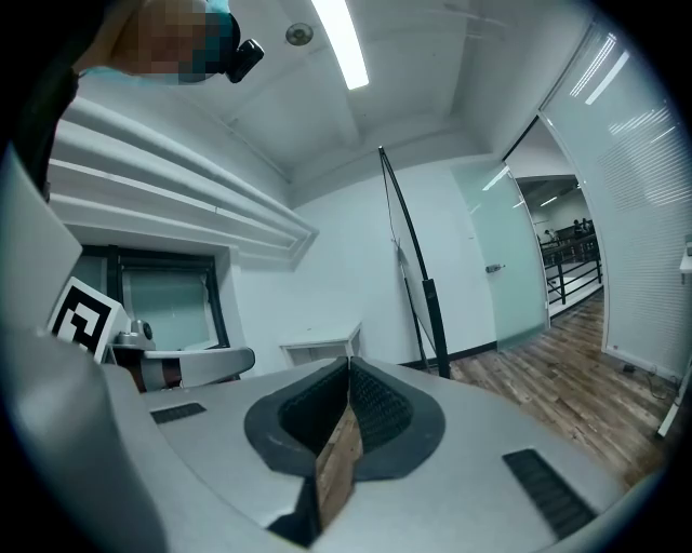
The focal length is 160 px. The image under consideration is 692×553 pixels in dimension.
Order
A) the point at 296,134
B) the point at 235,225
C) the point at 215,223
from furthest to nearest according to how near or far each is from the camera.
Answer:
the point at 296,134, the point at 235,225, the point at 215,223

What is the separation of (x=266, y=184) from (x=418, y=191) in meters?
2.06

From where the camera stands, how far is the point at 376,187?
202.1 cm

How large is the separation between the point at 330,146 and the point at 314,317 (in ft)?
8.83

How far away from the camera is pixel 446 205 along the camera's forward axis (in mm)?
1742

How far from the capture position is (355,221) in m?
2.09

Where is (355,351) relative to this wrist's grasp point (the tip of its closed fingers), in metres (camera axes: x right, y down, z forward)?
(0.101, 0.945, 1.959)

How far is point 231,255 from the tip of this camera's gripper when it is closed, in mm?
1645

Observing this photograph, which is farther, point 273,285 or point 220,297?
point 273,285

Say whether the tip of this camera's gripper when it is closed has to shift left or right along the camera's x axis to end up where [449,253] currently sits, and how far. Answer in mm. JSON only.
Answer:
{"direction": "right", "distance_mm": 1204}

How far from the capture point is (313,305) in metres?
2.25

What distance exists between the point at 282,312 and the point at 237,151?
210.8 centimetres

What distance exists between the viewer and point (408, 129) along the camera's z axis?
6.331 ft

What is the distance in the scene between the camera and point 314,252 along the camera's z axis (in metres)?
2.25

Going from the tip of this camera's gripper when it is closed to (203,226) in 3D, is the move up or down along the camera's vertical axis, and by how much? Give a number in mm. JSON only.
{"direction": "up", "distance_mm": 498}

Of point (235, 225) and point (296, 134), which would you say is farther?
point (296, 134)

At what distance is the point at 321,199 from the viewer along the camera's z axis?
224.4cm

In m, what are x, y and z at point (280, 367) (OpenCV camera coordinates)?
(-0.747, 1.007, 1.597)

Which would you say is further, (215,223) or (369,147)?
(369,147)

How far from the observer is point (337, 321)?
7.033 ft

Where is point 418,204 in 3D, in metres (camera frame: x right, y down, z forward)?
(0.881, -0.902, 1.841)

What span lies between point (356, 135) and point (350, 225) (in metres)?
1.44

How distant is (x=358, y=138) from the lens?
6.731 feet

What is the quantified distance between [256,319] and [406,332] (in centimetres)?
169.4

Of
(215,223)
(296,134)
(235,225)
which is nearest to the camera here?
(215,223)

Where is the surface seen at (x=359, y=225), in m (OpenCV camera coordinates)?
(0.149, -0.679, 2.074)

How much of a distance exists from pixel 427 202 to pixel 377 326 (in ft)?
5.52
